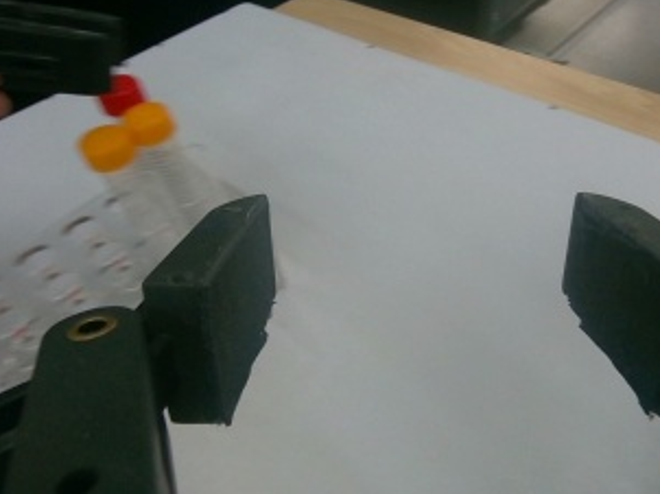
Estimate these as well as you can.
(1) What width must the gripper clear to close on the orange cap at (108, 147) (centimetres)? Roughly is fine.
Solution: It's about 2 centimetres across.
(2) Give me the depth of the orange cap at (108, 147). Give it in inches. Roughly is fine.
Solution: Approximately 8 inches.
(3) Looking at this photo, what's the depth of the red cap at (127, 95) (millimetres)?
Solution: Maybe 219 millimetres.
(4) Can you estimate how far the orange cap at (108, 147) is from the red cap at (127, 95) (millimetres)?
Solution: 33 millimetres or so.
